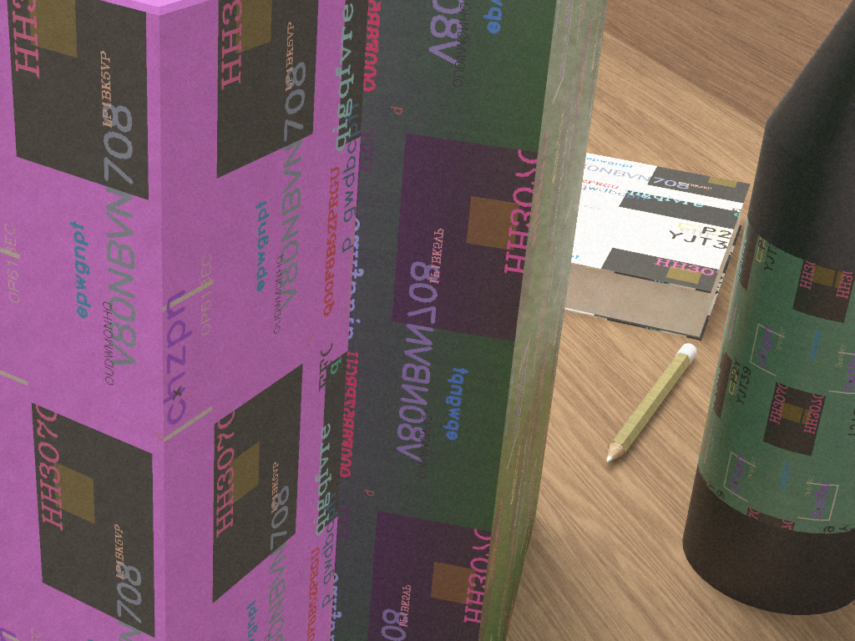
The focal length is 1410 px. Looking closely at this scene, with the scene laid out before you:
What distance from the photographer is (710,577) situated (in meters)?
0.570

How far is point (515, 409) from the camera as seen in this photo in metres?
0.383

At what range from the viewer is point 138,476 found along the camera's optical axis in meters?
0.218

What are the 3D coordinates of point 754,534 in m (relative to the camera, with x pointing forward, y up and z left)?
(0.548, -0.083, -0.127)

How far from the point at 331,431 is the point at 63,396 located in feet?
0.185

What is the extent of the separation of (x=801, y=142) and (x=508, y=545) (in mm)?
173

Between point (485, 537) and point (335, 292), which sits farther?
point (485, 537)

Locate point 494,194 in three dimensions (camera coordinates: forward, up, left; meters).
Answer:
(0.327, 0.029, -0.016)

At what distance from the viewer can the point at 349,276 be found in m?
0.248

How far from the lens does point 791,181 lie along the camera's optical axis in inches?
19.36

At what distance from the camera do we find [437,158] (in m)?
0.326

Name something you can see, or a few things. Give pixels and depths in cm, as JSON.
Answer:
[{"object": "pencil", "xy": [650, 402], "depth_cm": 68.1}]

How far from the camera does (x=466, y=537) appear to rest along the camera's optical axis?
0.372 m

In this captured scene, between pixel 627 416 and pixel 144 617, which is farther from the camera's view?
pixel 627 416

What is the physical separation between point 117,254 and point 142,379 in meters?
0.020

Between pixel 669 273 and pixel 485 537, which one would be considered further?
pixel 669 273

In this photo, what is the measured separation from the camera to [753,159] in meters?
1.018

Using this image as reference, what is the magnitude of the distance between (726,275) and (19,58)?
26.84 inches
